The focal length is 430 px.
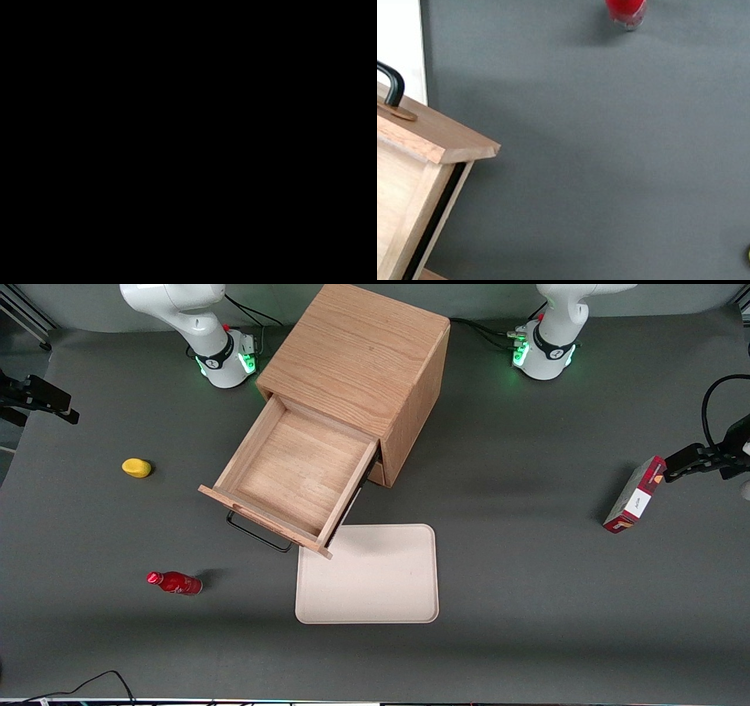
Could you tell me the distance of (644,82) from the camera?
2.088ft

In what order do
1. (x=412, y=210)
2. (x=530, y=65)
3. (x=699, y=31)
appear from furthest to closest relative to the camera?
1. (x=530, y=65)
2. (x=699, y=31)
3. (x=412, y=210)

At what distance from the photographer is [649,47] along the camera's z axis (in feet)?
2.075

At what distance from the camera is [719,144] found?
62.2cm

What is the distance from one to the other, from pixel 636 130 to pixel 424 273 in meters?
0.406

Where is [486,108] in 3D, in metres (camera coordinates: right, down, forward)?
(-0.113, -0.046, 0.679)

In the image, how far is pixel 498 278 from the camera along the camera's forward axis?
27.34 inches

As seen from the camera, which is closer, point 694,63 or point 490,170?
point 694,63

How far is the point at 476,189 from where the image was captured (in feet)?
2.263

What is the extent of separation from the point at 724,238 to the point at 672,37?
0.317 m

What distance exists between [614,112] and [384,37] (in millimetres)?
359

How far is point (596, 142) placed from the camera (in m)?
0.654

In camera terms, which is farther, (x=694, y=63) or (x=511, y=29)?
(x=511, y=29)

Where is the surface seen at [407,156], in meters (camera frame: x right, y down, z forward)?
(-0.163, 0.019, 0.480)

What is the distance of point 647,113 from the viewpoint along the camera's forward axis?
63.8cm

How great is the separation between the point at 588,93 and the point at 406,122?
0.310 metres

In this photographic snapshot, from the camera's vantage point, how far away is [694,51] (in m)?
0.621

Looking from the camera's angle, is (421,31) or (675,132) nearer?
(675,132)

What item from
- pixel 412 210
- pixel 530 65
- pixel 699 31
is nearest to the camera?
pixel 412 210

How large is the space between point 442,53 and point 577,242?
1.149 ft

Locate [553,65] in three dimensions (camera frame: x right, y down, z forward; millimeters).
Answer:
(-11, -109, 658)

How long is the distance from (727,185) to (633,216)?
15.3 cm

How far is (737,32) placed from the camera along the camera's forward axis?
609mm
